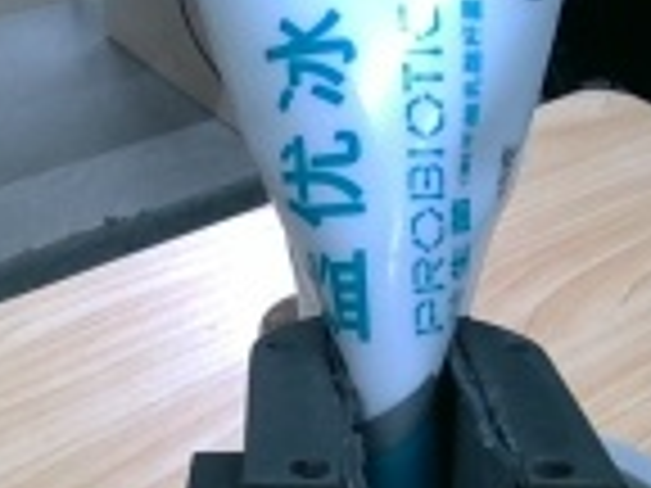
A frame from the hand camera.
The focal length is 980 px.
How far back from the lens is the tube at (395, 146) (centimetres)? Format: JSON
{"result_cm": 8.8}

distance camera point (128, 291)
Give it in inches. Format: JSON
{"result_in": 15.0}

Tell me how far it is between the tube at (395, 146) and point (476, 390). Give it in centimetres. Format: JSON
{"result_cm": 2.4}

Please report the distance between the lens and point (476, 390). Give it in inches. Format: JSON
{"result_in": 3.6}

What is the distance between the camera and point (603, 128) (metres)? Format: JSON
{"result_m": 0.501}

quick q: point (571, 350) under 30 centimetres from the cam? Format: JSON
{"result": false}

